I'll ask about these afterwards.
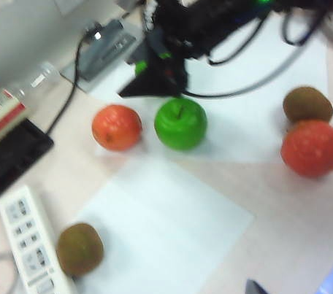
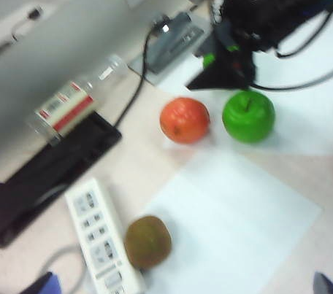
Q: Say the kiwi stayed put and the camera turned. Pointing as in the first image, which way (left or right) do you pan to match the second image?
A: left
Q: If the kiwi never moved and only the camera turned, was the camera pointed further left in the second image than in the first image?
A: yes
